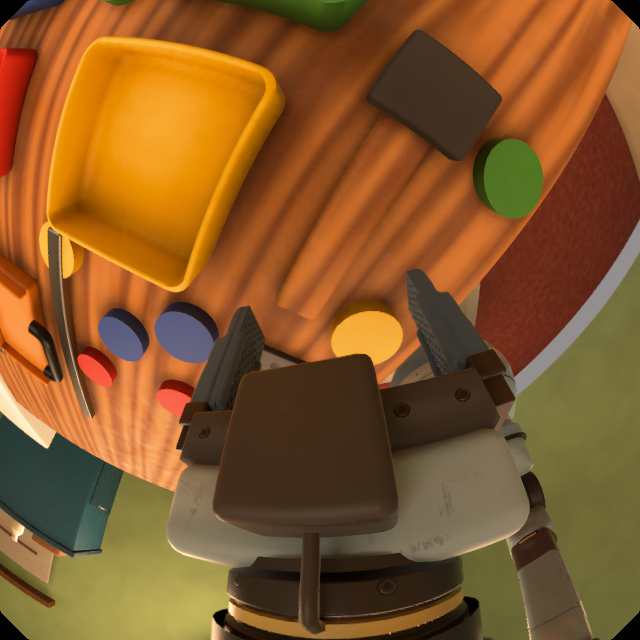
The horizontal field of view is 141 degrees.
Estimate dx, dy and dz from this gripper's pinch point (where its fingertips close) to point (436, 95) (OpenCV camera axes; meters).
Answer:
(0.047, -0.094, -0.079)

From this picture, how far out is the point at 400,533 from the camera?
0.128 ft

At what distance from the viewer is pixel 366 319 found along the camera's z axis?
0.563 feet

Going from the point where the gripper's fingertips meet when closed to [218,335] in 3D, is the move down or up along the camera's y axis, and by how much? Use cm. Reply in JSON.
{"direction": "down", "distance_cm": 2.0}

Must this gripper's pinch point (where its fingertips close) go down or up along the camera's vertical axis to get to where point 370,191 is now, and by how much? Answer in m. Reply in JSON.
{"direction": "up", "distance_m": 0.059}

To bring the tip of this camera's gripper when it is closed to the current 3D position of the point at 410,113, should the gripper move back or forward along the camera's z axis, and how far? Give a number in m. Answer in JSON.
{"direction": "back", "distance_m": 0.072}

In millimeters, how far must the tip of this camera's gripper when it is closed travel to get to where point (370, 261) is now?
39

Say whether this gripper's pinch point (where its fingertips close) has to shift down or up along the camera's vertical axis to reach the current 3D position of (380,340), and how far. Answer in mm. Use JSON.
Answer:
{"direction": "down", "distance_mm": 23}

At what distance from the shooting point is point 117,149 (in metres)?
0.102

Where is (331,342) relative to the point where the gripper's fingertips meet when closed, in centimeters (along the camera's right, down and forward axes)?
(0.2, 2.4, 2.5)

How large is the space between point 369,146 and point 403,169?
0.021m

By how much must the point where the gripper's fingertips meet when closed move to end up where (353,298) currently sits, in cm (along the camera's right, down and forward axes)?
(1.7, -0.7, 1.9)

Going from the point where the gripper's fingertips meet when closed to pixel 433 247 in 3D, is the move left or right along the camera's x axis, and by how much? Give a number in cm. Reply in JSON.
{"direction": "right", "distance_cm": 6.7}

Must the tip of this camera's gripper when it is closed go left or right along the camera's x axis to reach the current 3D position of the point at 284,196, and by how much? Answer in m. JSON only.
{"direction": "left", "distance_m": 0.027}

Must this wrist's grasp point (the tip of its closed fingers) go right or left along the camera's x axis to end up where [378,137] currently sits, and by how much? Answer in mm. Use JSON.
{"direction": "right", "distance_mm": 23}

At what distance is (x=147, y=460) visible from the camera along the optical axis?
39.0 cm

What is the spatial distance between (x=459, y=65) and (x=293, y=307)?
170 mm

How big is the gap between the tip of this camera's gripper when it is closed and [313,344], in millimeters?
53

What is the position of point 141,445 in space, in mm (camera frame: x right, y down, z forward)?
(-312, 220, 345)

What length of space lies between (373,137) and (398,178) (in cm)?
2.5
